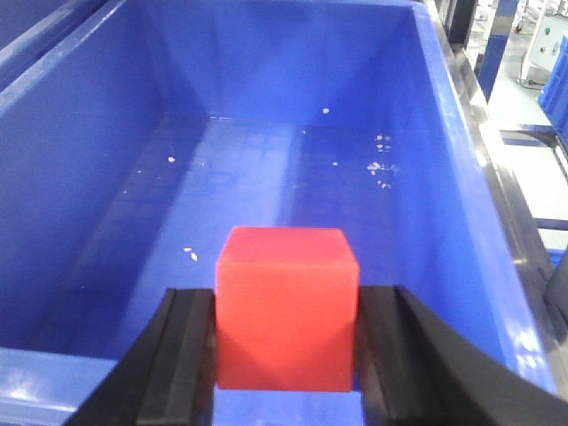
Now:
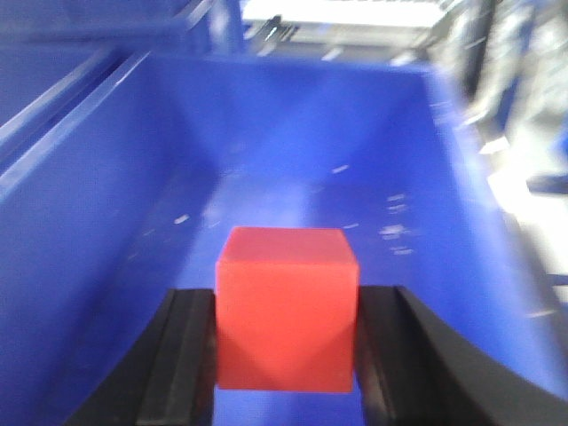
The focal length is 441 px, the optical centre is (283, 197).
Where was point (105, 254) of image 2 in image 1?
[95, 185]
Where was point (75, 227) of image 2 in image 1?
[65, 153]
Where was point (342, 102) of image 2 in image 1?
[327, 40]
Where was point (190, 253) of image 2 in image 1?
[179, 189]
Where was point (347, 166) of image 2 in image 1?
[330, 109]
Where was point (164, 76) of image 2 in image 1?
[149, 13]
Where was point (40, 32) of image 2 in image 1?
out of view
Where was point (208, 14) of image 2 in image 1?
out of view
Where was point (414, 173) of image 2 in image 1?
[397, 111]
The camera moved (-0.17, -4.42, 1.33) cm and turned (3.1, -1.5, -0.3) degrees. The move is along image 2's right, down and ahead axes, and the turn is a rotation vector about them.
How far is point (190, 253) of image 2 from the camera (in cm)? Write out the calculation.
Same point in image 1: (179, 189)
Lens distortion: small
Corrected for the turn = (179, 189) rotated by (-3.1, 1.5, 0.3) degrees = (191, 212)
Parallax in y = 212 - 253 = -41 px
Pixels from centre = 212 - 197 = 15 px
Depth = (focal length × move down - pixels from centre × move ahead) / parallax = (441 × (-4.42) - 15 × 1.33) / (-41) = (-1949.22 - 19.95) / (-41) = -1969.17 / (-41) = 48.0 cm
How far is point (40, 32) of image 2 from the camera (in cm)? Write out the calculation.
Same point in image 1: out of view, so can't triangulate
Depth ≈ 52.8 cm
